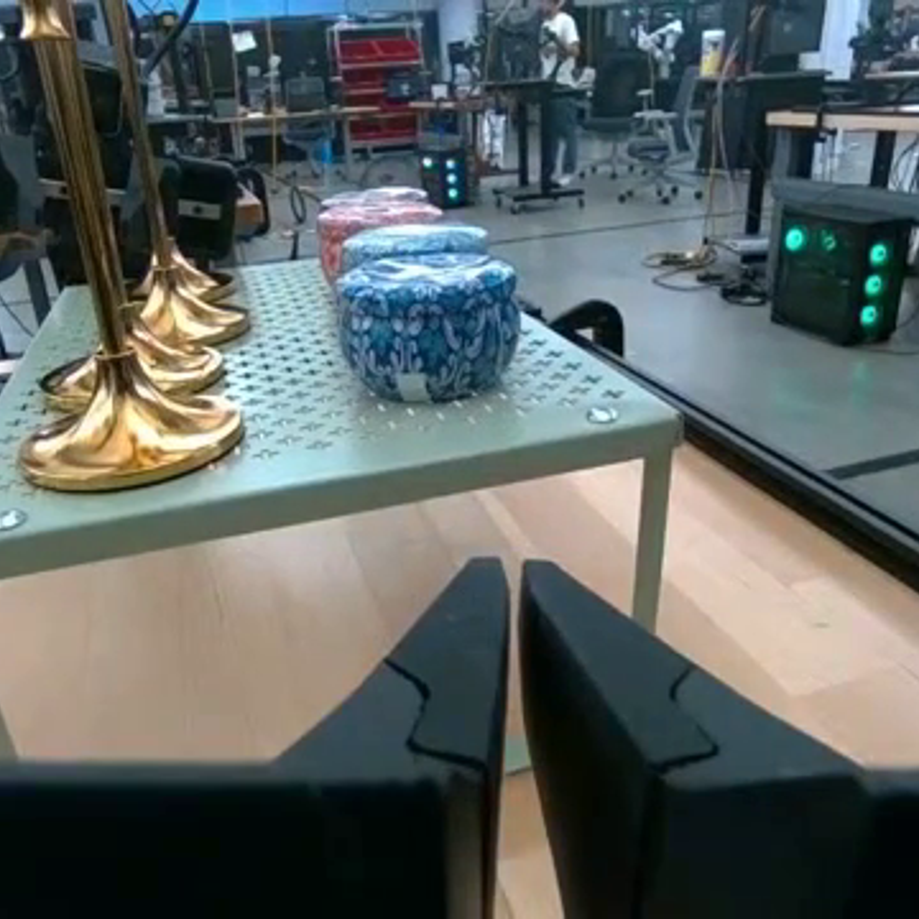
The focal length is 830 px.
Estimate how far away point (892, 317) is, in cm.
325.6
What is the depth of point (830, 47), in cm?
389.6
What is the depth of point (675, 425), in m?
0.25
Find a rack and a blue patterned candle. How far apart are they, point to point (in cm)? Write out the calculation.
Rack: at (373, 49), depth ≈ 515.0 cm
Blue patterned candle: at (430, 320), depth ≈ 25.5 cm
Difference in the image plane ≈ 251.9 cm
Depth difference = 515.0 - 25.5 = 489.5 cm
Total distance = √(difference in the image plane² + depth difference²) = √(251.9² + 489.5²) = 550.5 cm
